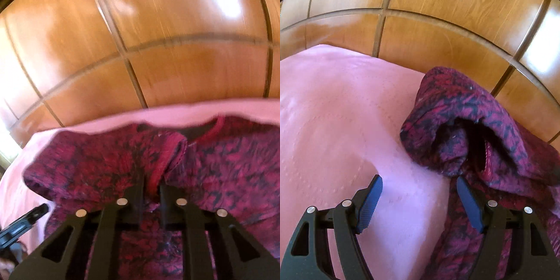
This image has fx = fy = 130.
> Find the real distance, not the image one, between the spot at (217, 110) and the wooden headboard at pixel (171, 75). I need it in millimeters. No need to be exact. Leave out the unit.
139
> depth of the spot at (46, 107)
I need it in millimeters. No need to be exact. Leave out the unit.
431
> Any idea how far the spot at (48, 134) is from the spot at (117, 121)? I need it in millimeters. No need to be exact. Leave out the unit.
379
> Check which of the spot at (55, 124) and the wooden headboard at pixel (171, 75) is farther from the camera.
spot at (55, 124)
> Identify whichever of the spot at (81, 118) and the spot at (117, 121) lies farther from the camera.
spot at (81, 118)
